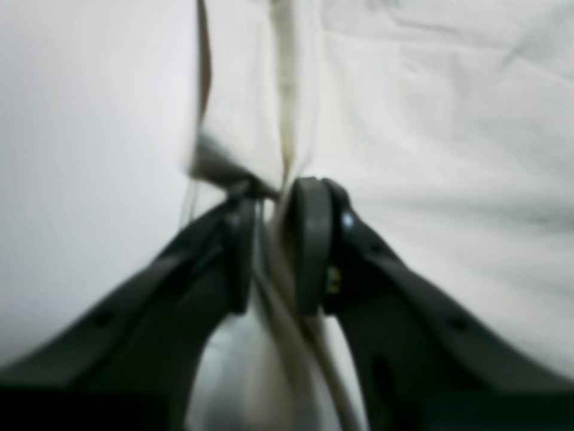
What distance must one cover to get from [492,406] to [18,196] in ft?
0.429

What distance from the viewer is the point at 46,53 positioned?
0.105m

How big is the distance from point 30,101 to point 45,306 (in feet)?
0.218

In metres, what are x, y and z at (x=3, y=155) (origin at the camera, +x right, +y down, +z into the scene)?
(-0.091, -0.019, 0.101)

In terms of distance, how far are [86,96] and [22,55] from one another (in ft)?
0.076

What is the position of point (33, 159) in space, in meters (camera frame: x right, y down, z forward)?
(-0.082, -0.018, 0.103)

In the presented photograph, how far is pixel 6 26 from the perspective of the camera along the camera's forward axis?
0.103 meters

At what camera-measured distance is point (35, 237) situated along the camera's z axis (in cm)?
10.2

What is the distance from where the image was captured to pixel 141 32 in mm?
112

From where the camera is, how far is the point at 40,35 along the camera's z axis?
105mm

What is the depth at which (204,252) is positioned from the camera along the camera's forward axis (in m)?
0.084

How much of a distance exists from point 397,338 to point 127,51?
0.122 metres

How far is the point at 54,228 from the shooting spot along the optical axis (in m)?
0.103

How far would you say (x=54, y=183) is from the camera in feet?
0.340

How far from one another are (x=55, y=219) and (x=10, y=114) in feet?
0.120

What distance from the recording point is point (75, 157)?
0.345 feet

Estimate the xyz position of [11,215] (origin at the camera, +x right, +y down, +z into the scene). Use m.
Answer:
(-0.088, 0.000, 0.101)
